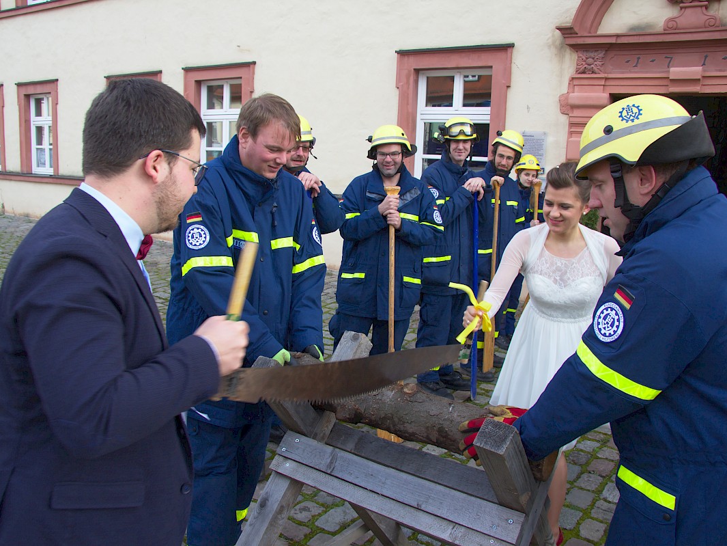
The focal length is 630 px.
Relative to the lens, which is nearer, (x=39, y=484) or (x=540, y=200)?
(x=39, y=484)

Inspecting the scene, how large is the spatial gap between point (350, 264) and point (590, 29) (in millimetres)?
4949

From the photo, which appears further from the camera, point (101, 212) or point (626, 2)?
point (626, 2)

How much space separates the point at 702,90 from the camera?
7210mm

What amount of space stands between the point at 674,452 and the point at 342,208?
375cm

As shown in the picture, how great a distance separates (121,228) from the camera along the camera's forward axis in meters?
1.57

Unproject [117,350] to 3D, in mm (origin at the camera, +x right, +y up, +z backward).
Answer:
(-533, -169, -1360)

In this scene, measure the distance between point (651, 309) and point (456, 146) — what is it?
458cm

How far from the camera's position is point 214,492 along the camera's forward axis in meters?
2.80

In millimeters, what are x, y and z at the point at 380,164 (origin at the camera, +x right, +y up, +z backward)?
(138, 885, -5139)

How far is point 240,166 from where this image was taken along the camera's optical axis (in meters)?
2.82

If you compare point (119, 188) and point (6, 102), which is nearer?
point (119, 188)

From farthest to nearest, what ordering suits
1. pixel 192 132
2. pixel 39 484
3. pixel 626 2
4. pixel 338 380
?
1. pixel 626 2
2. pixel 338 380
3. pixel 192 132
4. pixel 39 484

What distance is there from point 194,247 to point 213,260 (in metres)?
0.10

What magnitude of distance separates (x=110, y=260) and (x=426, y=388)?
14.3 feet

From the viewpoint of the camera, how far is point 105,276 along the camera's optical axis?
140 centimetres

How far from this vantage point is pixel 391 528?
321 centimetres

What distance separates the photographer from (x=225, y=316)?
1.61m

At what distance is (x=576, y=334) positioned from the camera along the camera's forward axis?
137 inches

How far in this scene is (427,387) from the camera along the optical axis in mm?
5568

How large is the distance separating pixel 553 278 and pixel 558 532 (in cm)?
134

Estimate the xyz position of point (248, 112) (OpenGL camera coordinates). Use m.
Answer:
(-0.51, 0.72, -2.82)

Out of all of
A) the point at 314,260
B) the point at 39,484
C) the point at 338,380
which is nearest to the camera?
the point at 39,484
